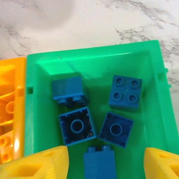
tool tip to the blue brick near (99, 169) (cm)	7
